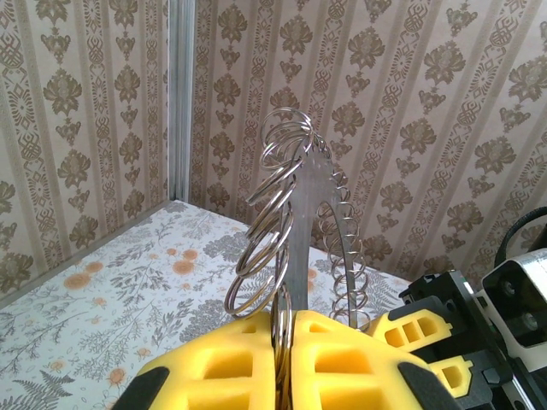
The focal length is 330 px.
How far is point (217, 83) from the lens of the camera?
76.2 centimetres

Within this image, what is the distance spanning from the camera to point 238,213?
890mm

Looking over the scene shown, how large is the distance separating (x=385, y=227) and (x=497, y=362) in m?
0.57

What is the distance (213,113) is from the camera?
0.80 metres

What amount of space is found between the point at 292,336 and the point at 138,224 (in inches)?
29.45

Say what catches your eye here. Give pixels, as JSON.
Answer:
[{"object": "keyring", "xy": [299, 214]}]

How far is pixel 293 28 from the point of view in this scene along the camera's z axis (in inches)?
25.89

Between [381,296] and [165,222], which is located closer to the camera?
[381,296]

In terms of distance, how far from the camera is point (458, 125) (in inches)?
24.44

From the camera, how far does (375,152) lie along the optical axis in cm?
69.5

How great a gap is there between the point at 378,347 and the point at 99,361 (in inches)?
19.89

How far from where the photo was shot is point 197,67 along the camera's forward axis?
0.77 meters

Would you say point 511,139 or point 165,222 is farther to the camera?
point 165,222

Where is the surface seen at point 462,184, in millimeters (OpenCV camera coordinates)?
(371, -41, 659)

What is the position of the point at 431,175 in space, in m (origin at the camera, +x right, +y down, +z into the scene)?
(0.314, -0.061, 0.673)

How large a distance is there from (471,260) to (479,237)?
57 mm

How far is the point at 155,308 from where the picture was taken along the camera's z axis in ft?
1.81

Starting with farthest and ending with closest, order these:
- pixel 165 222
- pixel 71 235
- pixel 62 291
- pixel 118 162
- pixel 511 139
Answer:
pixel 165 222
pixel 118 162
pixel 71 235
pixel 511 139
pixel 62 291
